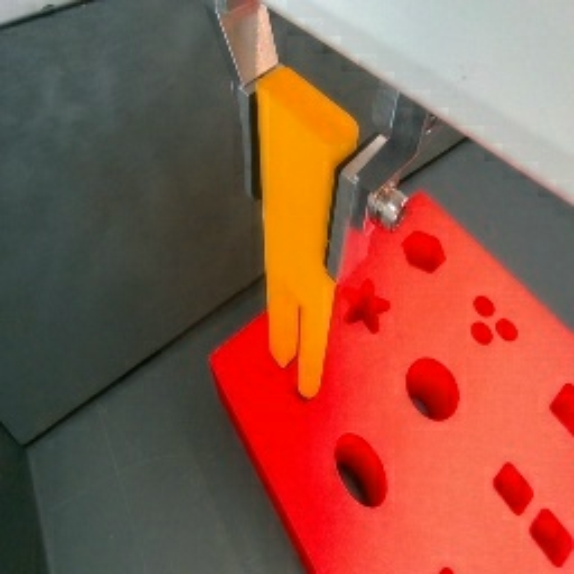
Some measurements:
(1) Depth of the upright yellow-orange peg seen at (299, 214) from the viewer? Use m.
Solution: 0.136m.
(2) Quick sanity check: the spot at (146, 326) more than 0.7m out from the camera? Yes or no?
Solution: No.
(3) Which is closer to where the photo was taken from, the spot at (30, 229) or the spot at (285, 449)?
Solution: The spot at (285, 449).
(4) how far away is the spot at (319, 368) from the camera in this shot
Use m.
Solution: 0.207m.
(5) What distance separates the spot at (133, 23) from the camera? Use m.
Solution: 0.273m.
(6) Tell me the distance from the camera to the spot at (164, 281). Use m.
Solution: 0.302m.
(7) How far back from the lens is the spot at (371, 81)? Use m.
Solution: 0.373m.
